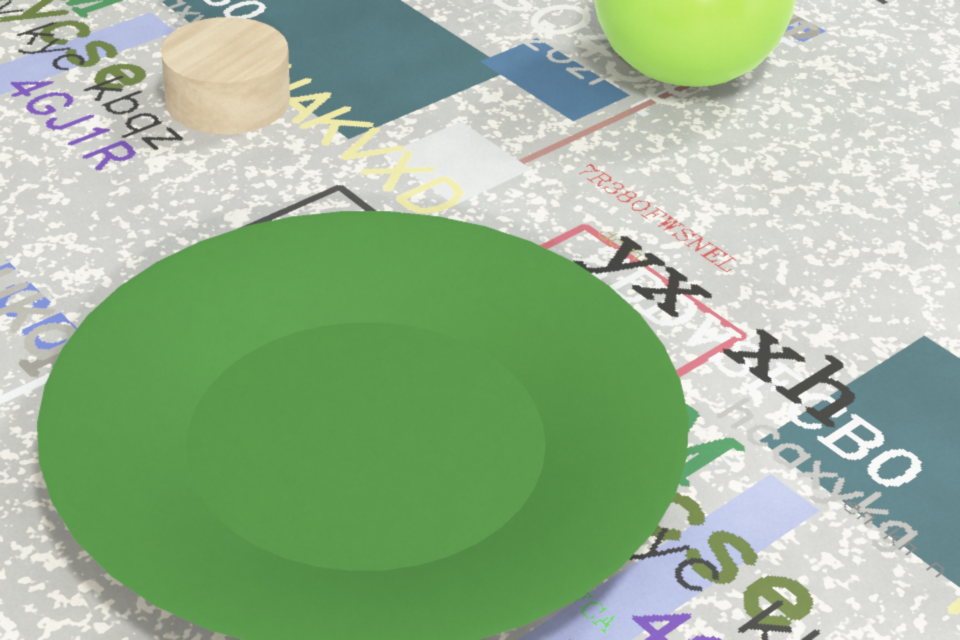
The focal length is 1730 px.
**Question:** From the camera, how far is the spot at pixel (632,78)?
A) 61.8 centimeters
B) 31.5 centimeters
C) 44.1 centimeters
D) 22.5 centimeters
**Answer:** A

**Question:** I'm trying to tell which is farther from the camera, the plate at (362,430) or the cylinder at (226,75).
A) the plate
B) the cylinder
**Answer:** B

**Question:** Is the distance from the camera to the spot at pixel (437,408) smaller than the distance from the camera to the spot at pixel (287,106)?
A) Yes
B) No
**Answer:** A

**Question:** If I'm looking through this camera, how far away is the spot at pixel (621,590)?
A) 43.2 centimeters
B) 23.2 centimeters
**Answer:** A

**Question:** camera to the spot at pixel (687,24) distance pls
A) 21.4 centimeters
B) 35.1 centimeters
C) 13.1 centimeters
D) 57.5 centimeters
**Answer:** D

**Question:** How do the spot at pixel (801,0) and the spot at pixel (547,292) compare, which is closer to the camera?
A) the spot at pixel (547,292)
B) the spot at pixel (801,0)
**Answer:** A

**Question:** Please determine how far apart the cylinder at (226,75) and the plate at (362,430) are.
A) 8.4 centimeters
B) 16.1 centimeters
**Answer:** B

